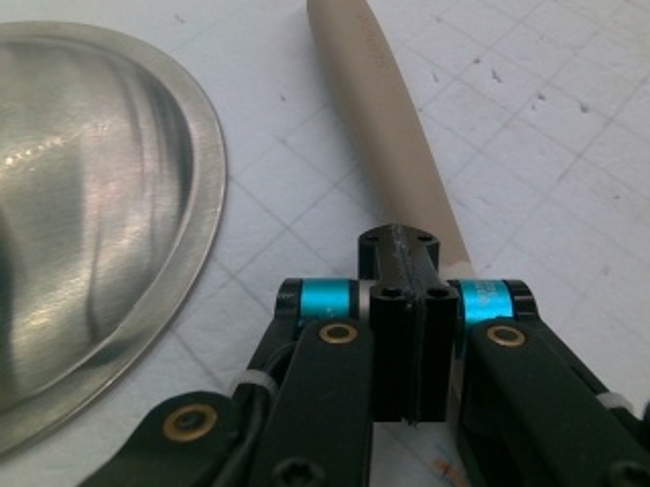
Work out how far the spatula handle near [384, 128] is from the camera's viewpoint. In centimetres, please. 10.3 centimeters
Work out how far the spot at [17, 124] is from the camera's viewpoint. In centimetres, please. 13.5 centimeters
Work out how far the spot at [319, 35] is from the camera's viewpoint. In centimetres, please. 13.5 centimeters
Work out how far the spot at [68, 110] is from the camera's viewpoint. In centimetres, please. 13.8 centimeters
